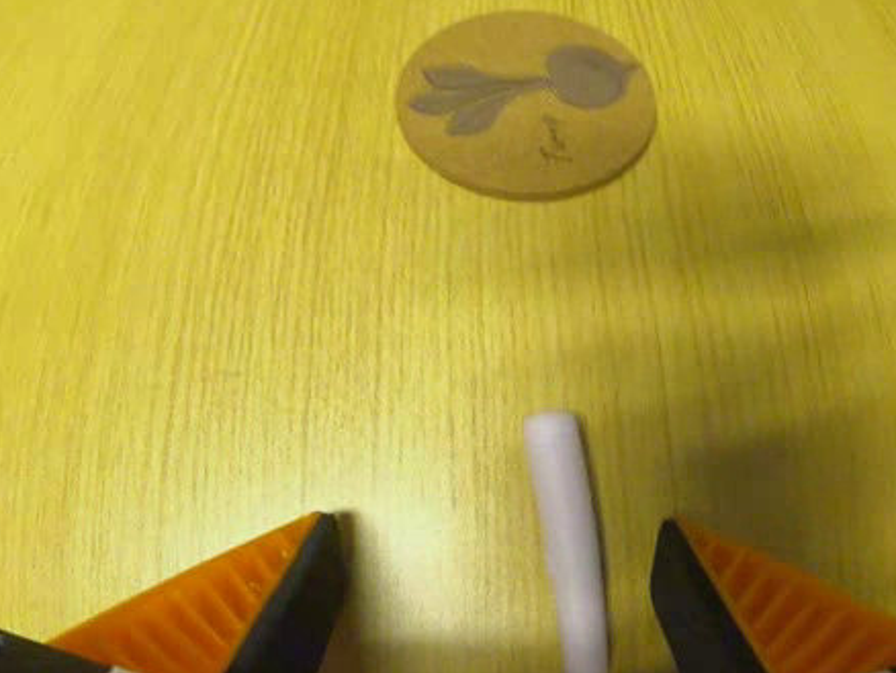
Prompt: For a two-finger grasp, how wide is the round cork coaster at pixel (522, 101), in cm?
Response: The round cork coaster at pixel (522, 101): about 8.4 cm.

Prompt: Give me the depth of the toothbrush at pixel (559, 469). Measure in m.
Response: Estimated at 0.145 m.

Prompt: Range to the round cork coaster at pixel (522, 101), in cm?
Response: 19.9 cm or so.

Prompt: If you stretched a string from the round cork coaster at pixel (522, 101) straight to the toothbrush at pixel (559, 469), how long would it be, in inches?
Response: I get 5.0 in.

